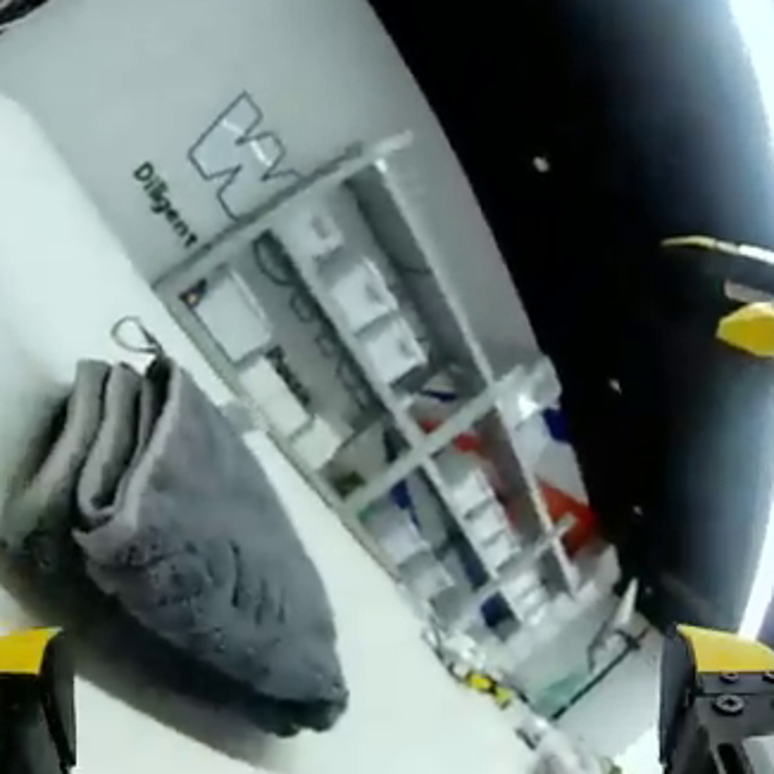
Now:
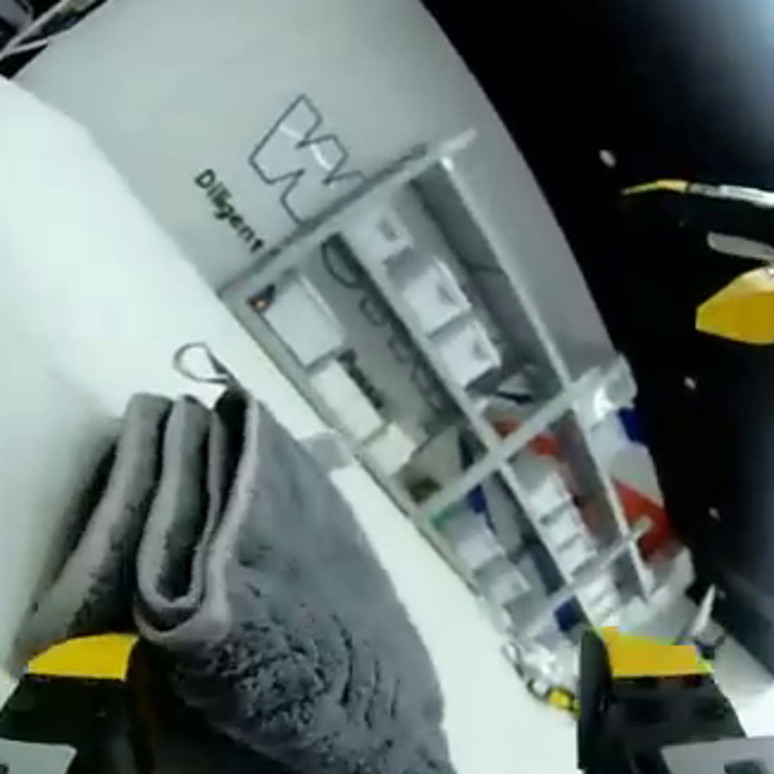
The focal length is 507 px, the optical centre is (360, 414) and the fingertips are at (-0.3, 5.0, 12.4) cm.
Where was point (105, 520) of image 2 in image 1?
[58, 458]
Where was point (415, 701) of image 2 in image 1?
[304, 616]
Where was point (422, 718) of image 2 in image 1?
[312, 632]
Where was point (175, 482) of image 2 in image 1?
[112, 426]
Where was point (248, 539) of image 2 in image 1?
[162, 471]
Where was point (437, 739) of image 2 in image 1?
[327, 654]
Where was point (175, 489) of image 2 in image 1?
[112, 431]
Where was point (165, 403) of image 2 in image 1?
[106, 367]
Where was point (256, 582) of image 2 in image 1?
[166, 501]
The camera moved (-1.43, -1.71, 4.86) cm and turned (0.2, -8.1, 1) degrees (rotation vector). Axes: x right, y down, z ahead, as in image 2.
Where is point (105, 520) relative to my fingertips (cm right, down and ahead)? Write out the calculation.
Match in image 1: (58, 458)
Lens distortion: too large to triangulate
Estimated depth ~ 13.1 cm
Right of the camera ~ -7.4 cm
Down from the camera ~ 3.1 cm
From the fingertips = (right, down, depth) - fingertips = (-7.4, 3.1, 13.1) - (-0.3, 5.0, 12.4) = (-7.1, -1.9, 0.7) cm
If I closed now, would that point be between the fingertips? no
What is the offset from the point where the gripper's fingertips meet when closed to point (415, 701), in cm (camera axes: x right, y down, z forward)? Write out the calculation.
Match in image 1: (304, 616)
Lens distortion: too large to triangulate
Estimated depth ~ 16.6 cm
Right of the camera ~ 2.0 cm
Down from the camera ~ 10.7 cm
From the fingertips = (right, down, depth) - fingertips = (2.0, 10.7, 16.6) - (-0.3, 5.0, 12.4) = (2.3, 5.7, 4.2) cm
If I closed now, would that point be between the fingertips? no
